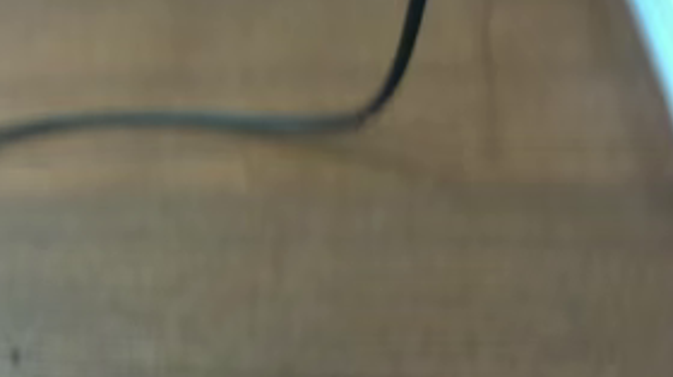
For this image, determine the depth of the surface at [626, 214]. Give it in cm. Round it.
Roughly 22cm.
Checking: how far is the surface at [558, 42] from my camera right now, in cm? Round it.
The camera is 27cm from the surface at [558, 42].
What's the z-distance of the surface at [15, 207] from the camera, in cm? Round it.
Depth: 23cm.
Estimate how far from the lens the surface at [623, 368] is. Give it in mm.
Estimated at 195mm.
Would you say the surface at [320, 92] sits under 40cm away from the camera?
Yes
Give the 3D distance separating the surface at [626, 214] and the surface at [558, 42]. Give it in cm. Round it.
It comes to 7cm.
